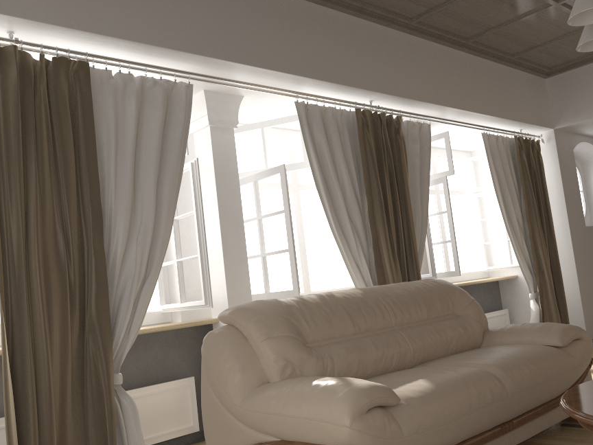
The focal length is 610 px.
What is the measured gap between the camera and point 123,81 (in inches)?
130

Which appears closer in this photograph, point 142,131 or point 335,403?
point 335,403

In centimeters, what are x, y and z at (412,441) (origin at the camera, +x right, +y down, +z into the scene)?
(44, 83, 229)

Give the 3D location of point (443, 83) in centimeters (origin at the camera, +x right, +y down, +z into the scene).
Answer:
(124, -117, 513)

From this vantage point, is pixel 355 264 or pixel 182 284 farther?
pixel 355 264

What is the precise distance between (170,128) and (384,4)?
195 centimetres

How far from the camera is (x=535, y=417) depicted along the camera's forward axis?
298 centimetres

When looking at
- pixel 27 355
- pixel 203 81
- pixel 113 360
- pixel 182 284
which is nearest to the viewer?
pixel 27 355

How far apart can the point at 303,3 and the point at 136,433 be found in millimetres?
2868

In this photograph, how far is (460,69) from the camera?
5363 millimetres

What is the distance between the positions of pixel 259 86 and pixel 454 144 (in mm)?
3431

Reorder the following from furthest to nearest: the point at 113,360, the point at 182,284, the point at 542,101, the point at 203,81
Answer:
1. the point at 542,101
2. the point at 182,284
3. the point at 203,81
4. the point at 113,360

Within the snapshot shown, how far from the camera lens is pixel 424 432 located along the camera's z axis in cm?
235

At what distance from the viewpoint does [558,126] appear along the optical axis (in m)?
6.44

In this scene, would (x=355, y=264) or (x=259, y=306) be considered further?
(x=355, y=264)

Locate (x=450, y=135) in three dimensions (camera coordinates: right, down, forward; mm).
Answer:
(1576, -888, 6222)

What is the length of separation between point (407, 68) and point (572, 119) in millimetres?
2510

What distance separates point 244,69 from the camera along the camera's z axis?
3.74 m

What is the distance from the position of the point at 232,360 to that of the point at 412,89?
294 cm

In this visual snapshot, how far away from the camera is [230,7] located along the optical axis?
367cm

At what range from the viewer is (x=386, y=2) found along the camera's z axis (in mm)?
4401

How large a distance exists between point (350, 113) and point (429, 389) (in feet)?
8.24

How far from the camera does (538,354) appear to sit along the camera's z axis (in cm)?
316
